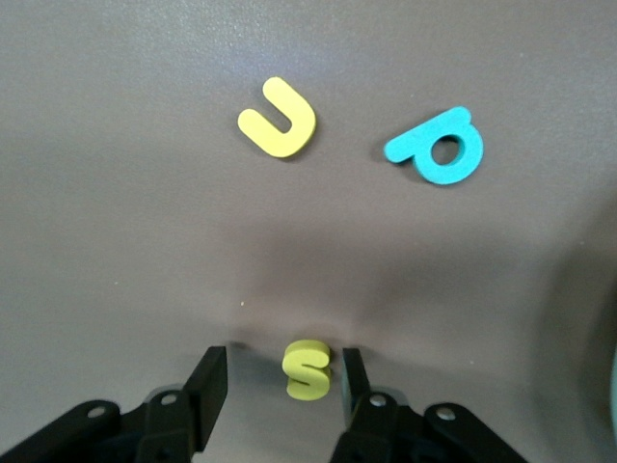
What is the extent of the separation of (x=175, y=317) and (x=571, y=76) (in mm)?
180

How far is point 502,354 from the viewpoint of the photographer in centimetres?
15.4

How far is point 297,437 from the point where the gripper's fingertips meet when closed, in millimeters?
36

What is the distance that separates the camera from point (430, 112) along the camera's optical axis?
0.449 feet

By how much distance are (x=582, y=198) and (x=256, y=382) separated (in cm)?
15.2

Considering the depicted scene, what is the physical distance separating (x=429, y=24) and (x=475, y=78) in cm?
2.5

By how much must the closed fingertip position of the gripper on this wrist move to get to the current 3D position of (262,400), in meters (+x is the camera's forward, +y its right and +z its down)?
(0.004, -0.011, 0.016)

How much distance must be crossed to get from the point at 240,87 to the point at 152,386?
0.452 ft

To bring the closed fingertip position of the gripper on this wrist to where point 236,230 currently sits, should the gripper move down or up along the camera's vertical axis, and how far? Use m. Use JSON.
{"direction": "up", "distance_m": 0.061}

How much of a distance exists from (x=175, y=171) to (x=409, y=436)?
12.4 centimetres

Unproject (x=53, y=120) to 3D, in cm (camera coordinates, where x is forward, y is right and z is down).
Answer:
(14.8, -10.3, -4.5)

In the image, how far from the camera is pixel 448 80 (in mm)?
134

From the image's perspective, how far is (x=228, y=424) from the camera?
17.2 centimetres

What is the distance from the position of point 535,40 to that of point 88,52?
6.48 inches

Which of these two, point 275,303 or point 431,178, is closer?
point 431,178

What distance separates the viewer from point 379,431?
0.328 feet

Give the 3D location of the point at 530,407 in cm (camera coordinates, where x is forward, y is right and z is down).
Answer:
(15.7, 9.4, 7.4)

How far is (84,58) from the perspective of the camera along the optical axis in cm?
14.2

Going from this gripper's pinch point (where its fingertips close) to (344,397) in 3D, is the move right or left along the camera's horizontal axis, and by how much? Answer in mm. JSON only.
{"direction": "right", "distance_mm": 24}

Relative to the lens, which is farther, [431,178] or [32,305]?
[32,305]

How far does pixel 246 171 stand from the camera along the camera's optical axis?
147 millimetres

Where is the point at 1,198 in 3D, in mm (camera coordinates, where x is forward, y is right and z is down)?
(157, -132, -15)

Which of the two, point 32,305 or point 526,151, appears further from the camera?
point 32,305

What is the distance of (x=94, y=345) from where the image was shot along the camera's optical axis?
0.169m

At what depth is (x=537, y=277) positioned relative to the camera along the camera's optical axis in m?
0.146
